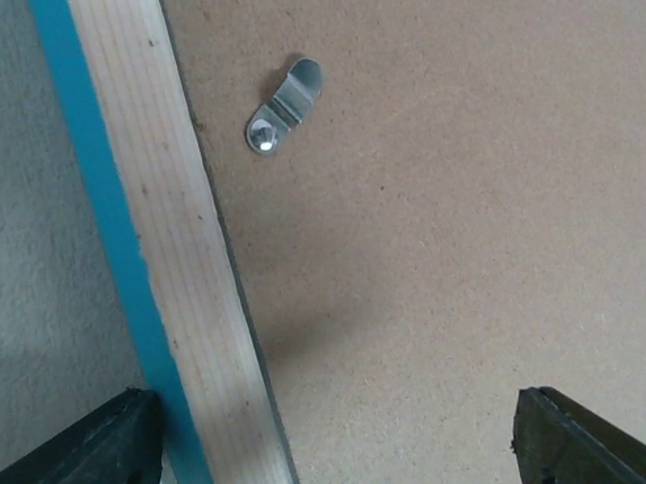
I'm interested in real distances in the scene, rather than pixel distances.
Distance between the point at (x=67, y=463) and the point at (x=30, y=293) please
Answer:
1.3 inches.
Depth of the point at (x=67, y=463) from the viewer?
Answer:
2.6 inches.
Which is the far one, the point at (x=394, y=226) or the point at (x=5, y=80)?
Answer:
The point at (x=394, y=226).
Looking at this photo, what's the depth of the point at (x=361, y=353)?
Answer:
5.1 inches.
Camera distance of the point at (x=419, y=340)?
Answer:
5.6 inches.
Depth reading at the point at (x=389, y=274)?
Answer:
5.3 inches.
